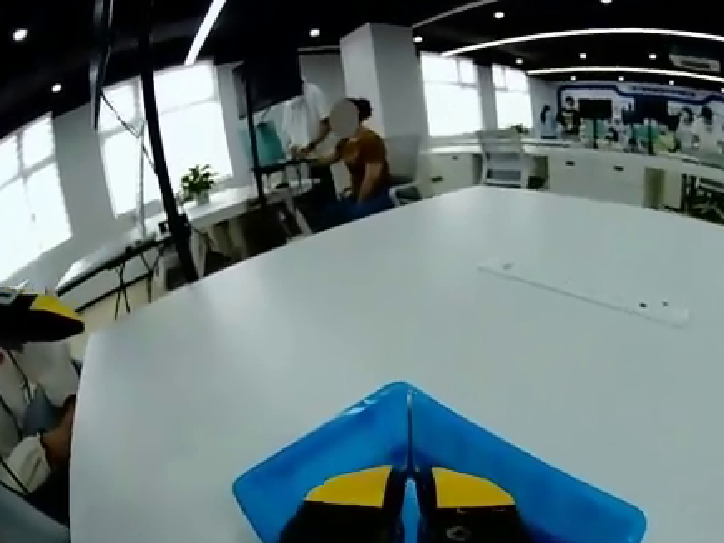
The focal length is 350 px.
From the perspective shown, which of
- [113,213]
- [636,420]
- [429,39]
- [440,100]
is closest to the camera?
[636,420]

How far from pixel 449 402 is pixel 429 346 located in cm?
8.1

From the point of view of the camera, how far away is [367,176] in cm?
207.2

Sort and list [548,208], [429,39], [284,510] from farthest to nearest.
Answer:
[429,39] → [548,208] → [284,510]

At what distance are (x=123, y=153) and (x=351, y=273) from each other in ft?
13.619

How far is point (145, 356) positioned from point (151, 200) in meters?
3.840

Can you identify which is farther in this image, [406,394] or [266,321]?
[266,321]

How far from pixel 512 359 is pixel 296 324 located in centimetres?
25.4

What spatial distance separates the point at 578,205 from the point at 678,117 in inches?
186.85

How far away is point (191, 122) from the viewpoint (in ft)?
12.029

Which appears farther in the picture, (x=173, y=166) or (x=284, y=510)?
(x=173, y=166)

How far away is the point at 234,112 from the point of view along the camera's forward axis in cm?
393.1

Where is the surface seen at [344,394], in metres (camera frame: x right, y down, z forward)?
(-0.016, 0.104, 0.285)

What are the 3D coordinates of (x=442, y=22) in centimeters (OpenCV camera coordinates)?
(91.7, -331.8, 367.2)

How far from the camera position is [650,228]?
1.756 ft

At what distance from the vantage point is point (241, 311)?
19.05 inches

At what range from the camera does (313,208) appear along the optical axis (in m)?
2.294

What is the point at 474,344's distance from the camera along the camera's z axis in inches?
12.38

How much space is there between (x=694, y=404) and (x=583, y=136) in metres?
5.442

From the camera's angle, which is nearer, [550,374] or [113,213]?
[550,374]

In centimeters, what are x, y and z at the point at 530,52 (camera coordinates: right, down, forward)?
(263.5, -376.9, 451.9)

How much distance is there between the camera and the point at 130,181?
3.376m

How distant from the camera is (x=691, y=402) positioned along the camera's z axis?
0.168 metres
